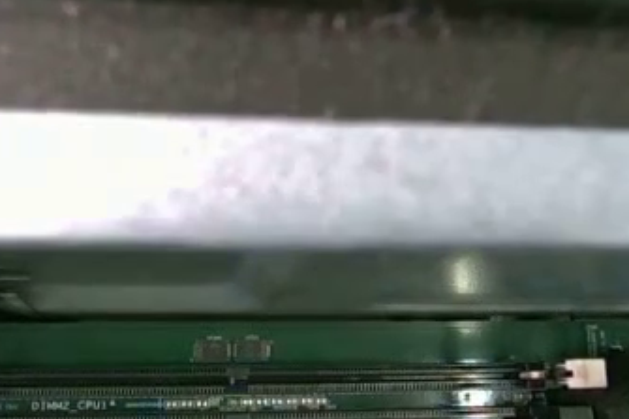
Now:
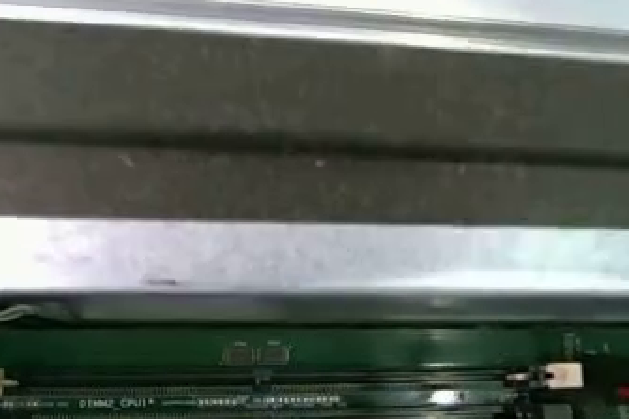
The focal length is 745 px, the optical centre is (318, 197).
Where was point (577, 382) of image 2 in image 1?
[600, 381]
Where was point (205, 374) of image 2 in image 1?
[174, 373]
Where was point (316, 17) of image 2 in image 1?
out of view
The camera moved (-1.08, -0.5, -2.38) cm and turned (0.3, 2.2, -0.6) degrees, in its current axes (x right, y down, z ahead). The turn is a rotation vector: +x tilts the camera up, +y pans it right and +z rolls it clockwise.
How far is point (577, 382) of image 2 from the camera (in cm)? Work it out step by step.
In image 1: (600, 381)
Lens distortion: small
With the camera's turn undone = (600, 381) rotated by (-0.3, -2.2, 0.6) degrees = (566, 385)
Shift in x = 566 − 577 = -11 px
Pixels from centre = 566 − 318 = 248 px
Depth = (focal length × move right − pixels from centre × move ahead) ÷ shift = (745 × (-1.08) − 248 × (-2.38)) ÷ (-11) = (-804.6 − (-590.24)) ÷ (-11) = -214.36 ÷ (-11) = 19.5 cm
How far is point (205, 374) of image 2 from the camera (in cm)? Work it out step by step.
In image 1: (174, 373)
Lens distortion: small
With the camera's turn undone = (174, 373) rotated by (-0.3, -2.2, 0.6) degrees = (142, 377)
Shift in x = 142 − 205 = -63 px
Pixels from centre = 142 − 318 = -176 px
Depth = (focal length × move right − pixels from centre × move ahead) ÷ shift = (745 × (-1.08) − (-176) × (-2.38)) ÷ (-63) = (-804.6 − 418.88) ÷ (-63) = -1223.48 ÷ (-63) = 19.4 cm
